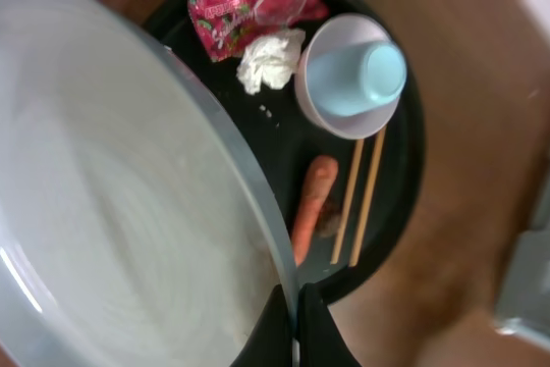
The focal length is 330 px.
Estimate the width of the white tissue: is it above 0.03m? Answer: yes
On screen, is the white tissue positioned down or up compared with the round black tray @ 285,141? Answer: up
